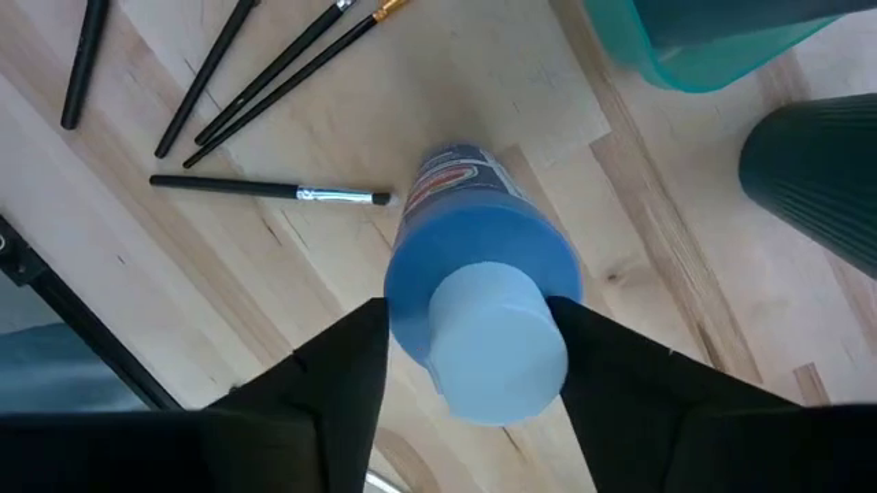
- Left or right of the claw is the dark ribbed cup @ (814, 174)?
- Pretty sure it's right.
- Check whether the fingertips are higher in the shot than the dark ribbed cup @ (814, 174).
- No.
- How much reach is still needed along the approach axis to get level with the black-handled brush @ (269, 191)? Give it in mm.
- Approximately 138 millimetres.
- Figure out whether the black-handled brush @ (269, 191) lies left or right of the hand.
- Pretty sure it's left.
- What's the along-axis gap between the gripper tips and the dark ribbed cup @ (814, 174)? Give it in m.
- Close to 0.073 metres.
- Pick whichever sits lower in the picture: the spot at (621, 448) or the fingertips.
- The spot at (621, 448) is lower in the picture.
